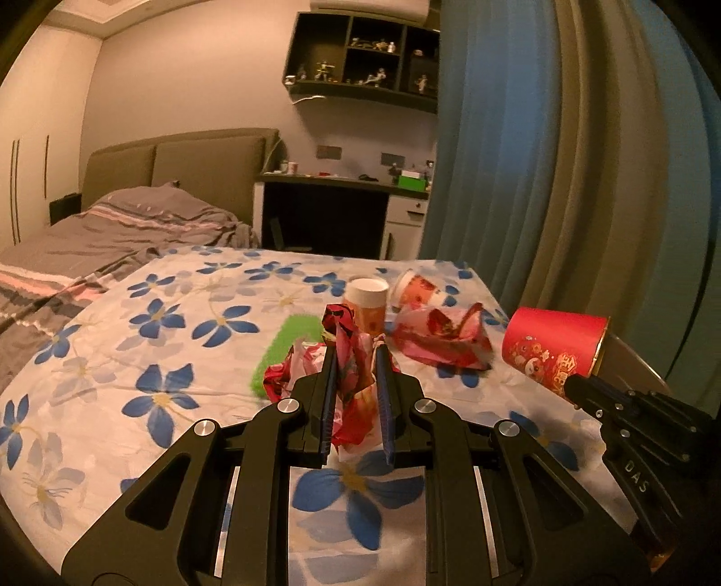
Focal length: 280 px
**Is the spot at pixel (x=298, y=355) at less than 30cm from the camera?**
Yes.

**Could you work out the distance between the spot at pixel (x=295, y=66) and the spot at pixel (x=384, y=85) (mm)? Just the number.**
609

